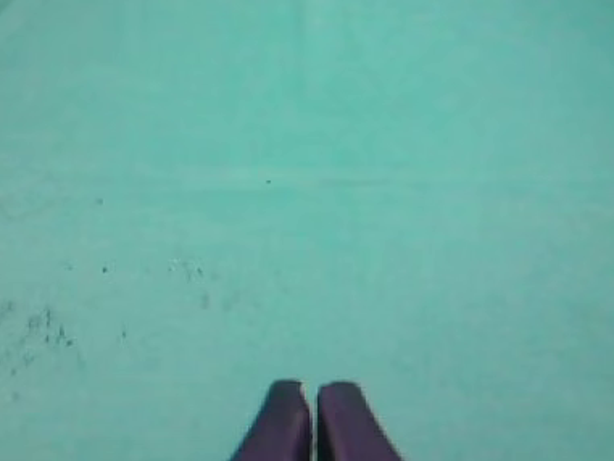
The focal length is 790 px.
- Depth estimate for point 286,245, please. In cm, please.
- Approx. 36.1 cm
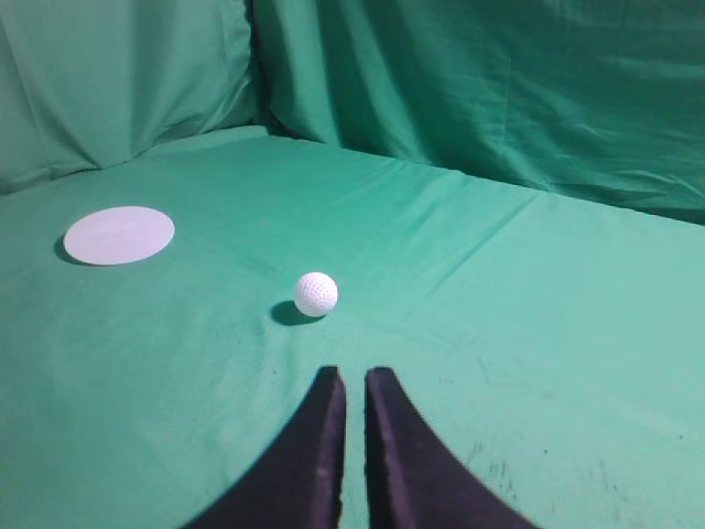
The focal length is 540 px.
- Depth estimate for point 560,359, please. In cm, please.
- Approx. 43.6 cm
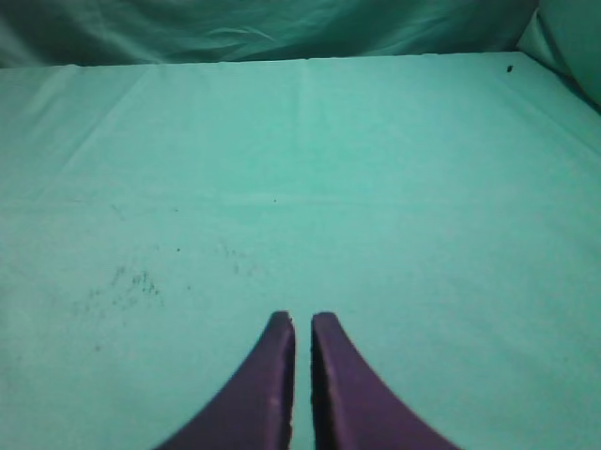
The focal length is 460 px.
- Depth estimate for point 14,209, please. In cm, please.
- Approx. 41.5 cm
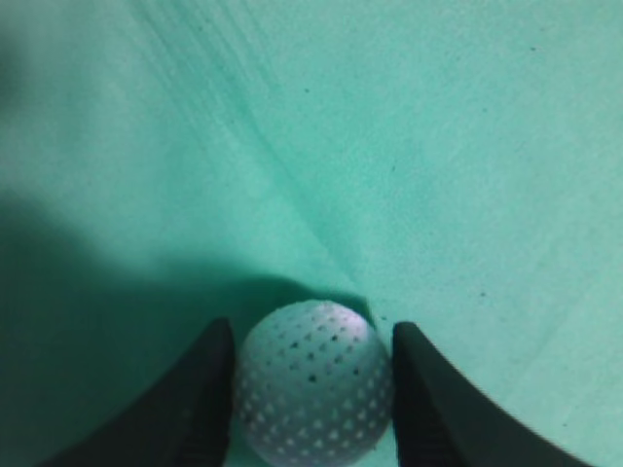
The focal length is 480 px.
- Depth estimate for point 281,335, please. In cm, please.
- Approx. 10.8 cm
